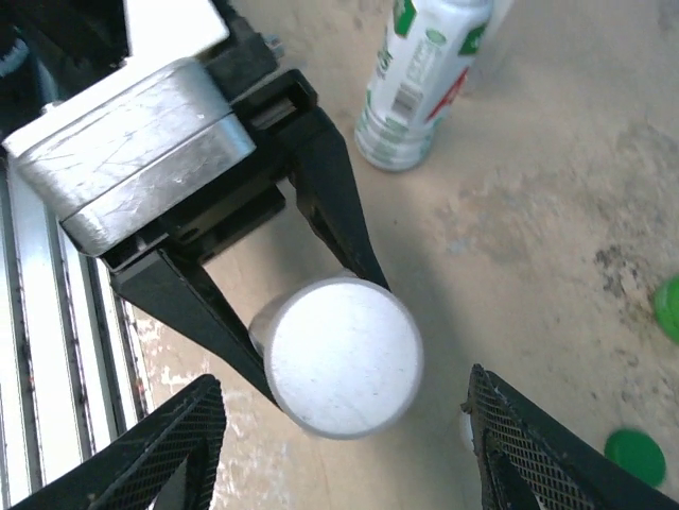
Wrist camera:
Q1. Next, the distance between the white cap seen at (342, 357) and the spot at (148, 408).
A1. 9.2 in

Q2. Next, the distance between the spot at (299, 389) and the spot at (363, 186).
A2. 11.0 in

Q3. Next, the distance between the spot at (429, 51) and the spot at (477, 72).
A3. 6.7 in

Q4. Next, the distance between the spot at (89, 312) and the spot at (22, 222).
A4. 3.6 in

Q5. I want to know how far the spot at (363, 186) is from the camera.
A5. 14.2 in

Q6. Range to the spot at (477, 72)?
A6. 15.7 in

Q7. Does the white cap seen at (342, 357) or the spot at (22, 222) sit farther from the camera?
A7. the spot at (22, 222)

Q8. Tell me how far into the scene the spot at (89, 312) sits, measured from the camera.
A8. 11.5 in

